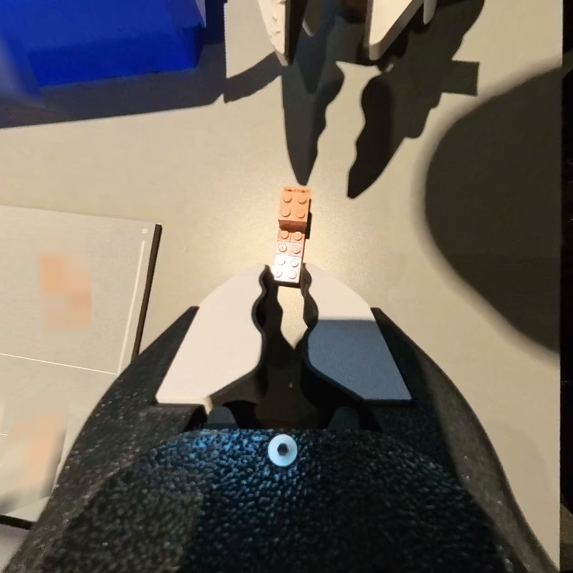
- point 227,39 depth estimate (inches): 6
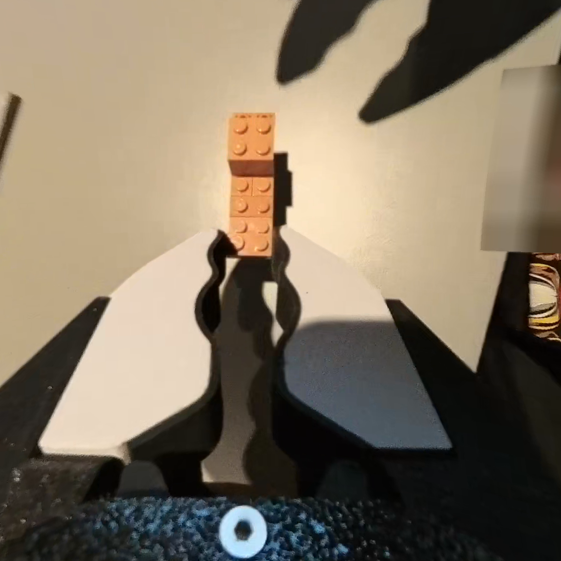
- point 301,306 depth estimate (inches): 4
